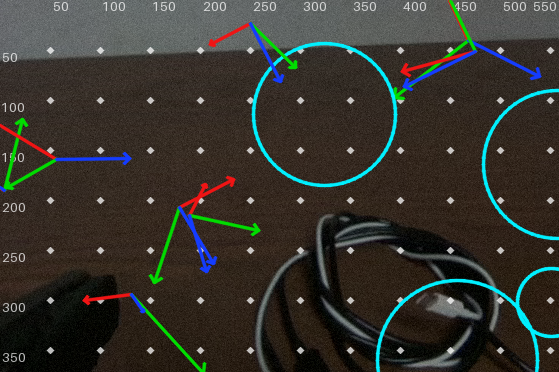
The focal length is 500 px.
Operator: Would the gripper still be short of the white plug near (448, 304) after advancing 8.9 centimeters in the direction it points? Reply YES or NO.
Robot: YES
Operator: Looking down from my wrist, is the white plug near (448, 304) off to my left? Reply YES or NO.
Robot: NO
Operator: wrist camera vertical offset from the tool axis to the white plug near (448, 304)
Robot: 15.0 centimeters down
